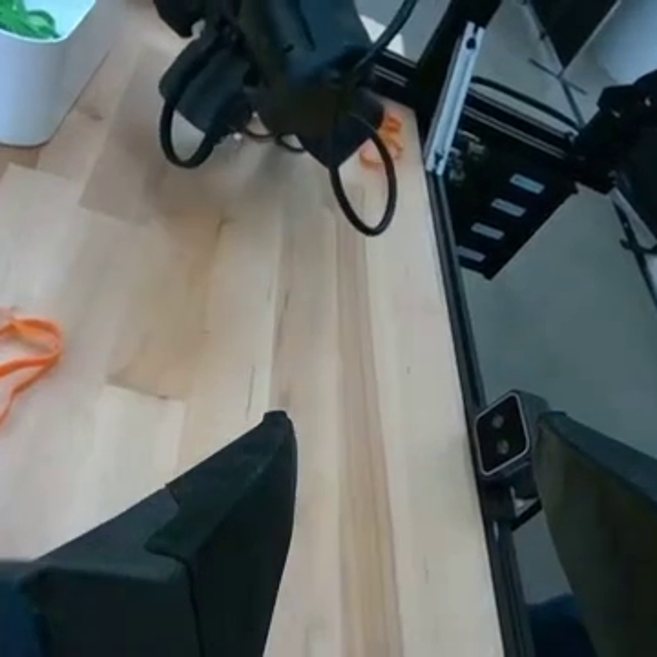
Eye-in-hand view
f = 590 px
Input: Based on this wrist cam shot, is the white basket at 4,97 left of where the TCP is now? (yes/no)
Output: yes
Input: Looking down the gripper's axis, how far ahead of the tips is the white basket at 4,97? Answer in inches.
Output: Looks like 10.8 inches.
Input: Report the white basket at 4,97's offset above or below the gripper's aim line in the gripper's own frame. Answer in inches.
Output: The gripper should go 2.7 inches up.
